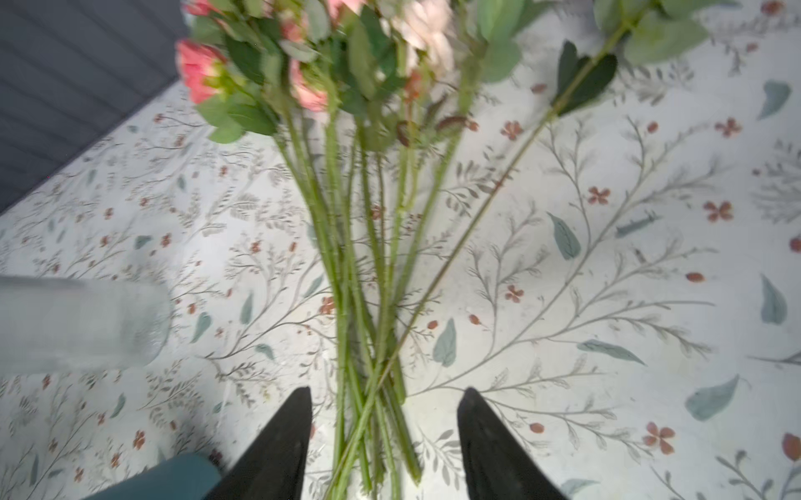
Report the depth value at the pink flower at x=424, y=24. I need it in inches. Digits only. 8.7
